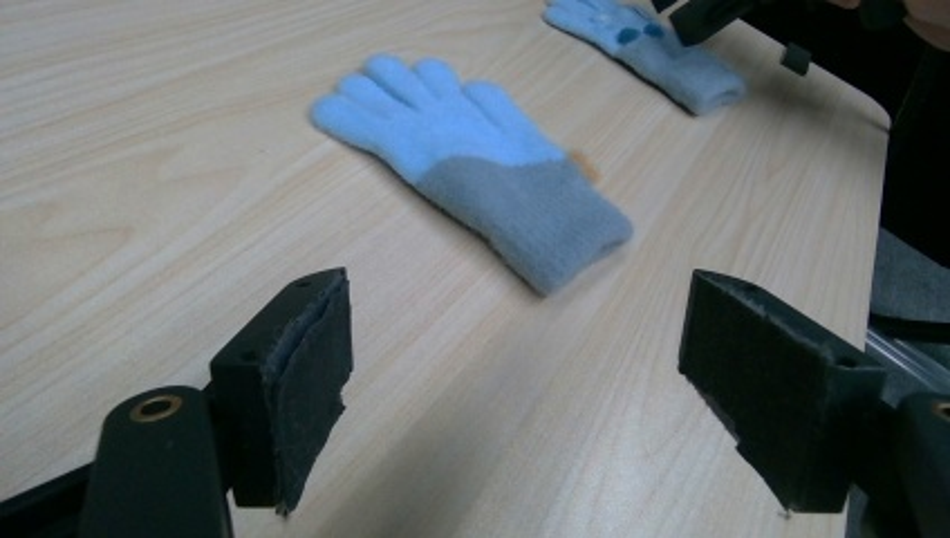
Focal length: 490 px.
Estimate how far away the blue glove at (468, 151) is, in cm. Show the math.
True span: about 13.3 cm
Opposite edges: (363, 72), (605, 254)
Span in pixels = sqrt((605 - 363)^2 + (254 - 72)^2) = 303 px
Depth = focal length * true span / span in pixels = 490 * 13.3 / 303 = 21.5 cm
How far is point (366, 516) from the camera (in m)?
0.123
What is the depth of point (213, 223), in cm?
15.9
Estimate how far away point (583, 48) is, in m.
0.296
